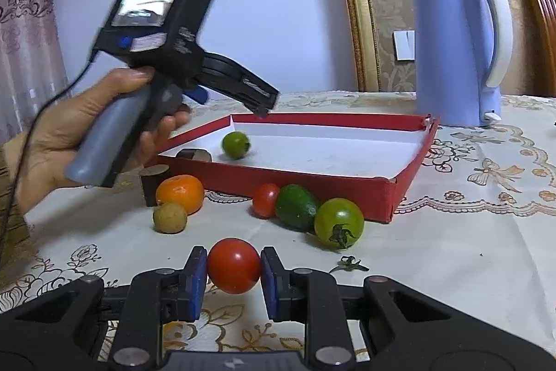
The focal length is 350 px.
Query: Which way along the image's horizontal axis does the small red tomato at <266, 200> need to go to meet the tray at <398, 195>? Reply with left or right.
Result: Right
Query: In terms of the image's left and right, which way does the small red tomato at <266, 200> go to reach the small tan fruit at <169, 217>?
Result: Left
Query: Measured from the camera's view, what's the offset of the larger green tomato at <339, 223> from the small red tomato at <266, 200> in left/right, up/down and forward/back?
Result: Right 42 mm, then down 10 mm, then back 66 mm
